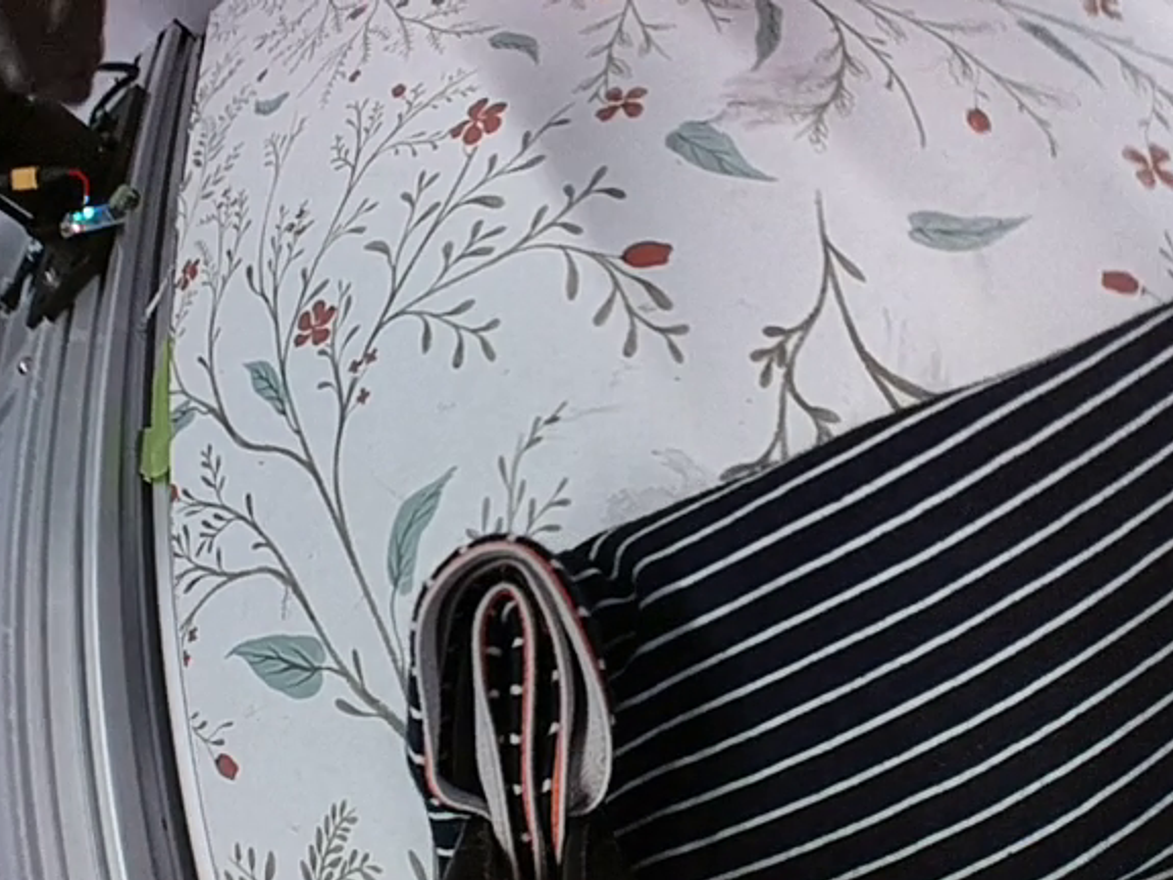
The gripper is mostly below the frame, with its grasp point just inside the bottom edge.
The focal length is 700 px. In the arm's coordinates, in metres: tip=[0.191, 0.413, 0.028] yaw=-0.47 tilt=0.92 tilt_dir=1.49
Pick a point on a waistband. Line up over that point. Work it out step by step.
Waistband: pixel (502, 676)
Where the gripper would land: (539, 842)
Gap right in the image ≈ 0.001 m
Gap up in the image ≈ 0.024 m
Image right, in the arm's axes = (cos(yaw), sin(yaw)) = (cos(-0.47), sin(-0.47)) = (0.892, -0.453)
Image up, in the arm's axes = (-sin(yaw), cos(yaw)) = (0.453, 0.892)
Move = gap right × image right + gap up × image up = 0.001 × (0.892, -0.453) + 0.024 × (0.453, 0.892) = (0.012, 0.021) m
Target = tip + move = (0.191, 0.413) + (0.012, 0.021) = (0.203, 0.434) m
Distance to move = √(0.012² + 0.021²) = 0.024 m
Lined up already (within 0.02 m)? 0.024 ≥ 0.02, so no
